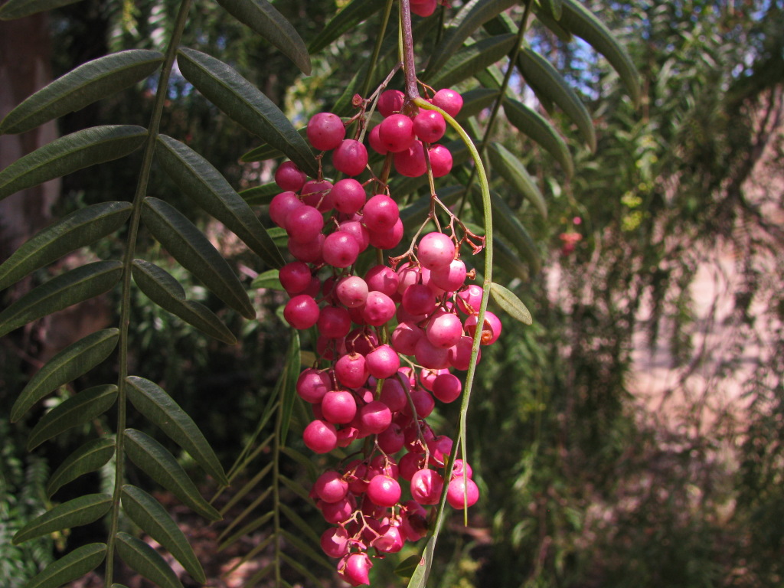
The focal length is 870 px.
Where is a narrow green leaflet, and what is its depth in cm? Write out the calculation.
Position in the image: (245, 105)
Endpoints: (181, 50), (317, 166)
Span in the image = sqrt((317 - 181)^2 + (166 - 50)^2) = 179 px
True span: about 3.1 cm
Depth = focal length * true span / span in the image = 870 * 3.1 / 179 = 15.1 cm
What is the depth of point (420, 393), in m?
0.16
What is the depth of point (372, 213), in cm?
14.3
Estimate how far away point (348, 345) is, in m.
0.15
